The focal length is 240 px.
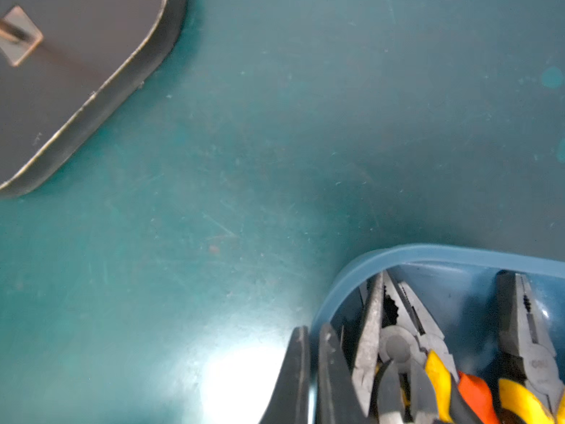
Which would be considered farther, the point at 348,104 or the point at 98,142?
the point at 98,142

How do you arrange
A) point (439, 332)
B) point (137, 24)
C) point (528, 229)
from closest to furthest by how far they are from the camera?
1. point (439, 332)
2. point (528, 229)
3. point (137, 24)

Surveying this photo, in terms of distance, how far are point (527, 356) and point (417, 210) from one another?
0.282 ft

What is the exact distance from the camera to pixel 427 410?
95 mm

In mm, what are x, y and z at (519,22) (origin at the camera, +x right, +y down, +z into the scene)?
(156, -117, 142)

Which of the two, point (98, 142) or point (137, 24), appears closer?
point (137, 24)

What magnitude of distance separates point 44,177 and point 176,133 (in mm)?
95

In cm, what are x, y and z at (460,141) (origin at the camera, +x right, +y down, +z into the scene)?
(11.7, -4.3, 14.7)

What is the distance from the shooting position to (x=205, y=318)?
0.569 ft

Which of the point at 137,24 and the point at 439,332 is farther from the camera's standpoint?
the point at 137,24

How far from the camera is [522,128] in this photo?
14.1 cm

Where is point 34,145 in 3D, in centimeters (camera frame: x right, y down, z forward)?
(-15.6, -3.9, 17.1)

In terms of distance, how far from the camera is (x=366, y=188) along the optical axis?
15.7 cm

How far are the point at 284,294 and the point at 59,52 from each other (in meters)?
0.204

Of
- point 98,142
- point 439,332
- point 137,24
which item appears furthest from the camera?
point 98,142

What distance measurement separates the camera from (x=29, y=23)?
0.168 m

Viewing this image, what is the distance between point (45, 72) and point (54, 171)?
0.195 ft

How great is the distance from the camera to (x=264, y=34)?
0.548ft

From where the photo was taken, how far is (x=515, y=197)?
0.460 ft

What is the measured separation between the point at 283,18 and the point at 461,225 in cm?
17.5

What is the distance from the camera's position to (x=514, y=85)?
0.468ft

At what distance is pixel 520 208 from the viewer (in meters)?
0.139

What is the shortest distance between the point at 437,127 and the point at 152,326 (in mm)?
230
